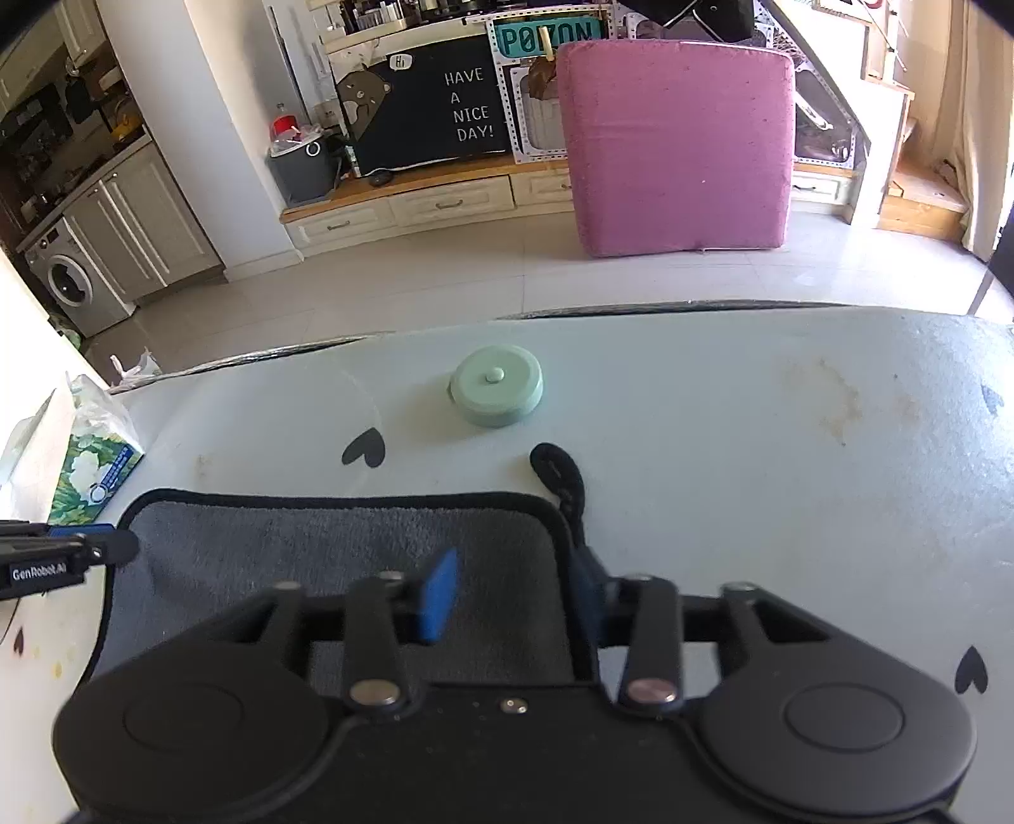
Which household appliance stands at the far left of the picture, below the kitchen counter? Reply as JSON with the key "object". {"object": "washing machine"}
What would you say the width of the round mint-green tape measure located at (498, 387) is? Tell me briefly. About 5.1 cm across.
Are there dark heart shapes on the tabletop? Yes, there are.
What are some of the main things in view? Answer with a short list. Robot gripper, dark grey mat, round mint-green object, tissue pack, pink cushioned block, blackboard, drawers, washing machine
